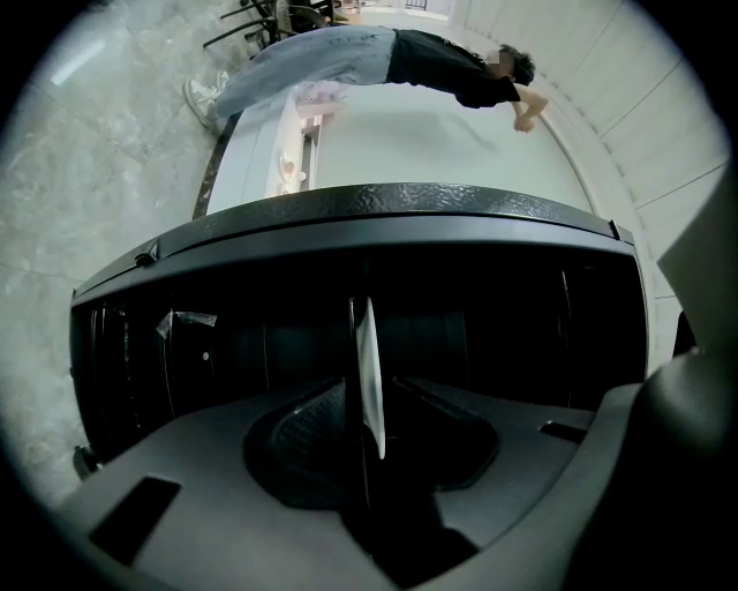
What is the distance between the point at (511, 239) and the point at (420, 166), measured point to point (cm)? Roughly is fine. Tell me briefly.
roughly 95 centimeters

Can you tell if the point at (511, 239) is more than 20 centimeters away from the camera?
No

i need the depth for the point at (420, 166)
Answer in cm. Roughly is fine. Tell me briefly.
77 centimeters, roughly.

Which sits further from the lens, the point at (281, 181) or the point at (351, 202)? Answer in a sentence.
The point at (281, 181) is farther.

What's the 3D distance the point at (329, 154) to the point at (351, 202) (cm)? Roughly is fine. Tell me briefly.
110 centimeters

